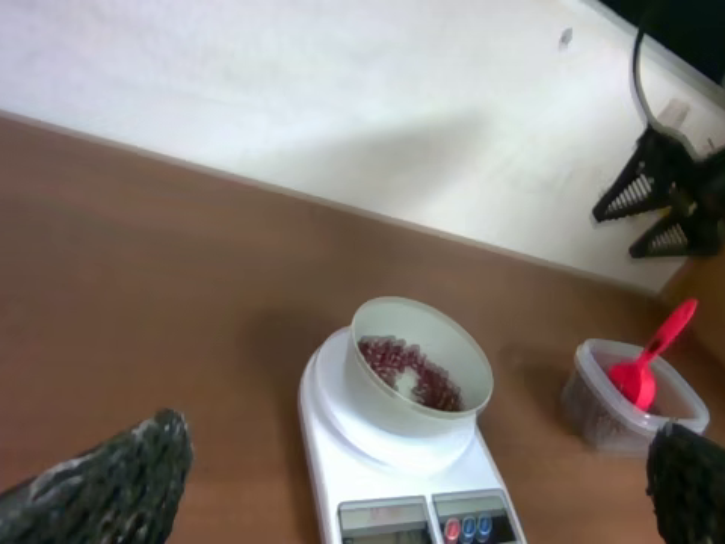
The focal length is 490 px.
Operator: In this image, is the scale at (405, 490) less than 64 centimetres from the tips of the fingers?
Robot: yes
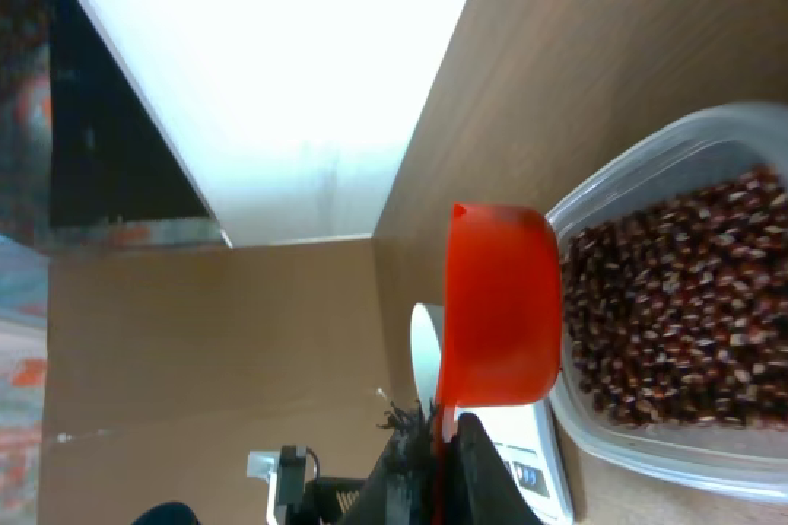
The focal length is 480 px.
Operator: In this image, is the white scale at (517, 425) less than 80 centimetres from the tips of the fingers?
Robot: yes
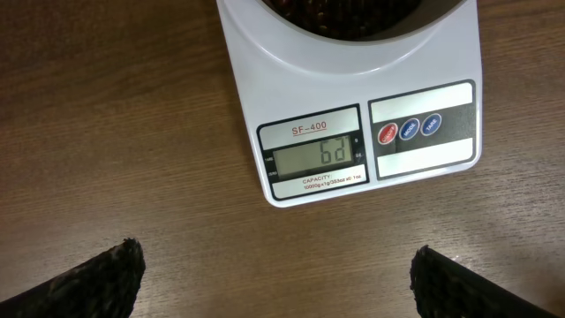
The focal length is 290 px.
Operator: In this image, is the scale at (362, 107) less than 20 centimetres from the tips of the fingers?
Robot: yes
